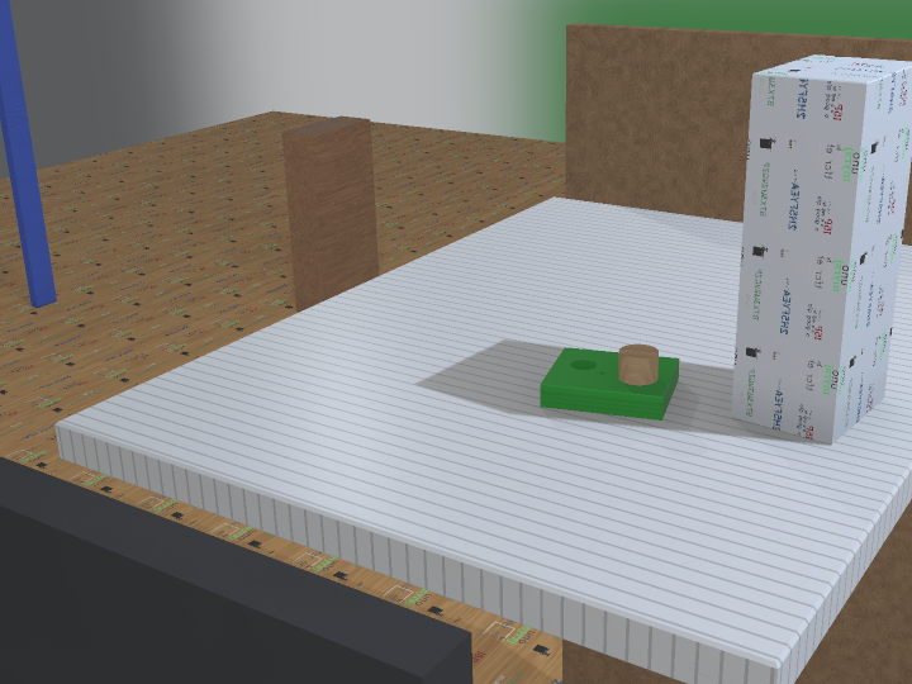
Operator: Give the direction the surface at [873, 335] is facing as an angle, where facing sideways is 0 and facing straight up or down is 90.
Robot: 0 deg
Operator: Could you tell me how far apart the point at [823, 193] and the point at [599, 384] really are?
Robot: 201 mm
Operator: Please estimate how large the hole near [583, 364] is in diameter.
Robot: 19 mm
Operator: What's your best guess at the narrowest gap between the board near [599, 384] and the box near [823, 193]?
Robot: 44 mm
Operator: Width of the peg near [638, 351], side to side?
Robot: 27 mm
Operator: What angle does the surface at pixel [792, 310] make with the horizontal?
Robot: 90 deg
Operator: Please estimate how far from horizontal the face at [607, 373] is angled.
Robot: 1 deg
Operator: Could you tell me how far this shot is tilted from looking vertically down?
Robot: 69 deg
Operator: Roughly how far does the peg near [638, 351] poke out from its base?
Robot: 20 mm
